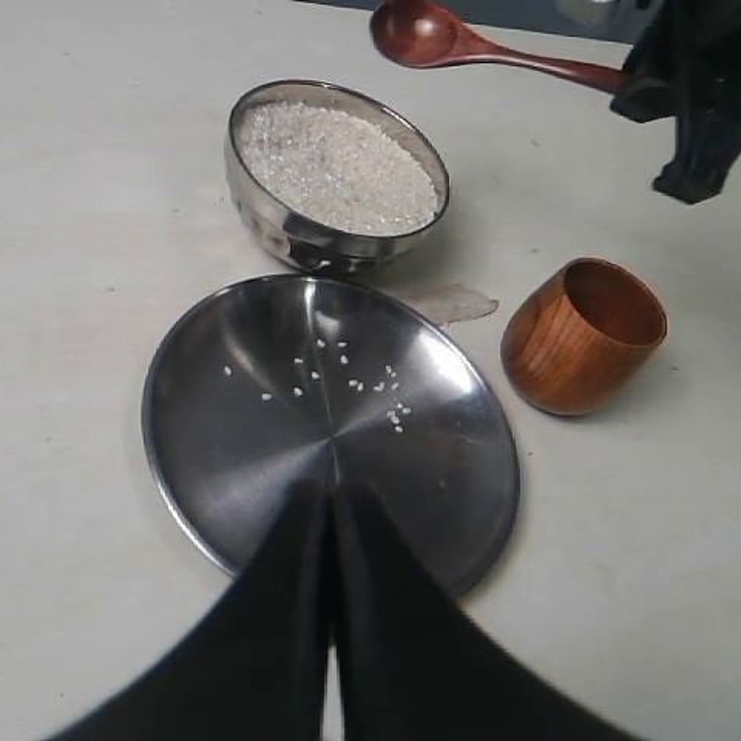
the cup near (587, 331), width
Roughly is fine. About 4 in, judging by the image.
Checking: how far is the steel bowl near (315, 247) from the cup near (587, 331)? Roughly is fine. The distance is about 6 in.
